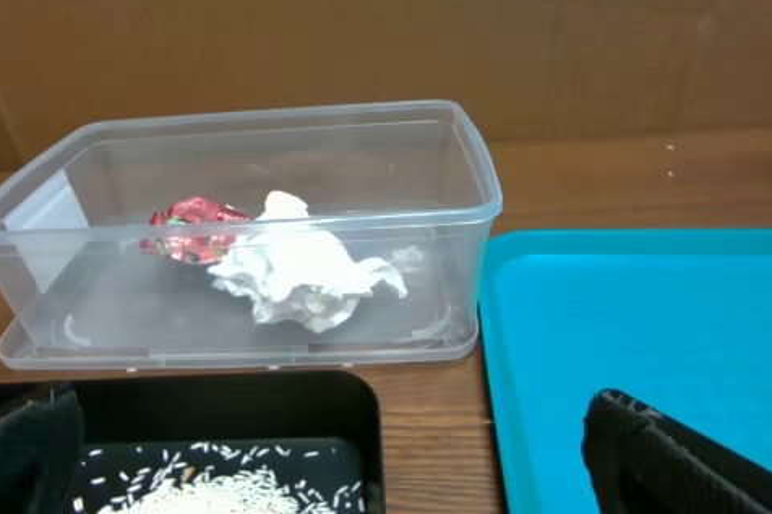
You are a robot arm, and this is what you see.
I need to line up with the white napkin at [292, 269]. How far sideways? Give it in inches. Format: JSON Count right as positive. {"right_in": -0.9}
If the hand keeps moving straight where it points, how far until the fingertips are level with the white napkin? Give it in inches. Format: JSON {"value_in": 7.2}
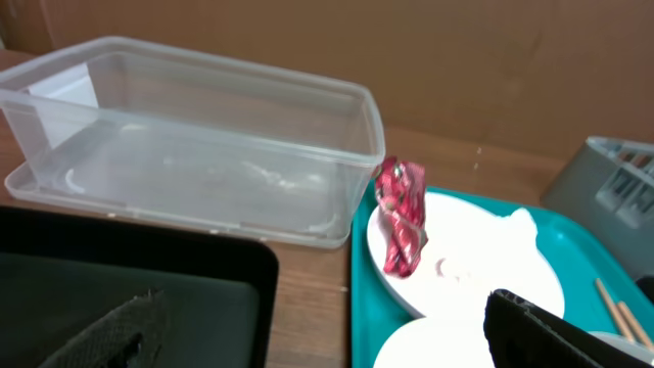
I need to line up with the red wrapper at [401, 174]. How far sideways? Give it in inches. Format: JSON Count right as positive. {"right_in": 3.0}
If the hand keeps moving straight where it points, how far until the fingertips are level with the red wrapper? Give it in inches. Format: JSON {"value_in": 9.8}
